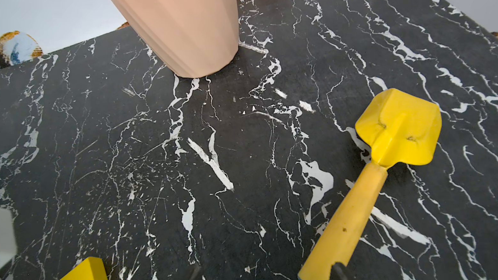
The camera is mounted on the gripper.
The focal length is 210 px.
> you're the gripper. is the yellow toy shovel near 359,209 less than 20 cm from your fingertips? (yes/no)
yes
